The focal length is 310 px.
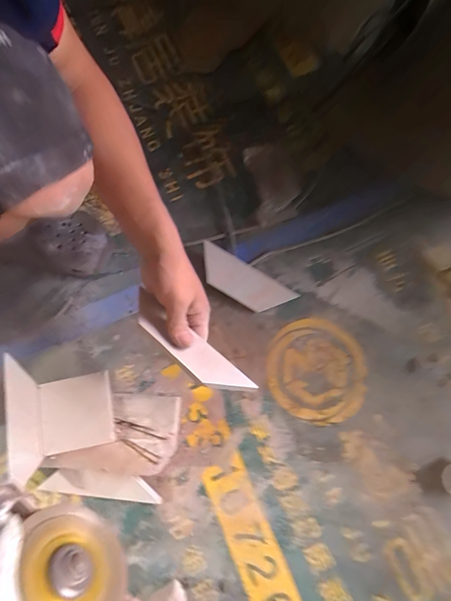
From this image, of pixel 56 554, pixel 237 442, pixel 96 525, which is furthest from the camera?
pixel 237 442

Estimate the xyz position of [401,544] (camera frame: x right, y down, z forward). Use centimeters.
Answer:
(25.8, 35.7, 45.1)

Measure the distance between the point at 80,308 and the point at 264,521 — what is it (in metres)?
0.44

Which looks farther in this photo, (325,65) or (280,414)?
(325,65)

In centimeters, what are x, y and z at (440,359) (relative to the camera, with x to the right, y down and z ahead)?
(35.3, 9.7, 50.7)

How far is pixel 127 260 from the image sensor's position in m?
0.55

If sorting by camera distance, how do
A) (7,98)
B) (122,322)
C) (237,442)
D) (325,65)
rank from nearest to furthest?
(7,98) → (237,442) → (122,322) → (325,65)

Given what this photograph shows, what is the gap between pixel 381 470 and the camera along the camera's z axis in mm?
470

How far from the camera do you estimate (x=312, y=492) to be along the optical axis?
1.529 ft

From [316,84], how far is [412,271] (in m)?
0.54

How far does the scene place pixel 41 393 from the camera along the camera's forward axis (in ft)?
1.46

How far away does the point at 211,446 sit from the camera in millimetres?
478

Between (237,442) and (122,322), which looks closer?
(237,442)

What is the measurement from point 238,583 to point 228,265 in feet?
1.54

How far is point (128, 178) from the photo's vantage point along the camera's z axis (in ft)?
1.19

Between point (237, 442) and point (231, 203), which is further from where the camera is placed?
point (231, 203)

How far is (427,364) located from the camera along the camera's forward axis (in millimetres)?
504

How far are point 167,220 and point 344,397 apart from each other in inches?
14.98

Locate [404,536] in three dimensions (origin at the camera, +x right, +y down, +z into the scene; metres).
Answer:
(0.264, 0.347, 0.453)

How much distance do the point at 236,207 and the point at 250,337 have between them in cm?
23.3

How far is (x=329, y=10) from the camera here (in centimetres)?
70.1

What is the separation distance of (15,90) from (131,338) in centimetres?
39.5

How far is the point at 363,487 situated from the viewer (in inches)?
18.47
